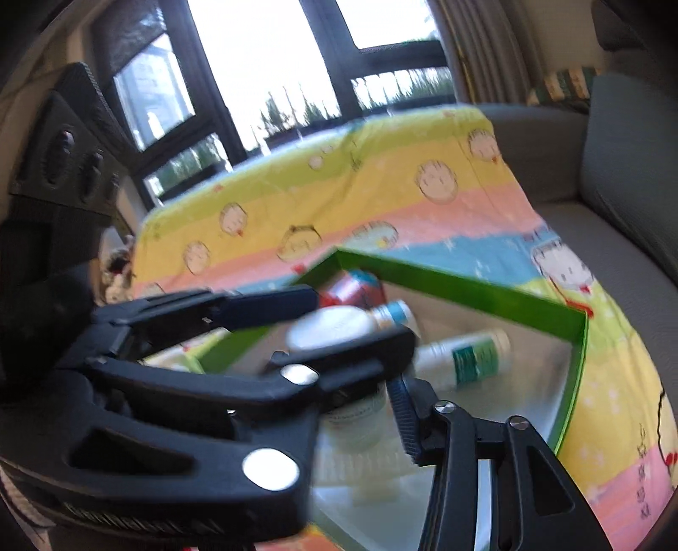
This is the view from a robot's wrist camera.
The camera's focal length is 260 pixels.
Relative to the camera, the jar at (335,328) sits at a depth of 0.109 metres.
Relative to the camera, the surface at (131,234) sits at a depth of 1.170 metres.
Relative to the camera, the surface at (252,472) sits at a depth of 0.031 metres.
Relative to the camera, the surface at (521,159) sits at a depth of 0.404 metres.
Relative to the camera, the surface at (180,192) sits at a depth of 1.212 metres.
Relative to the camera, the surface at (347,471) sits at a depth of 0.168 metres.
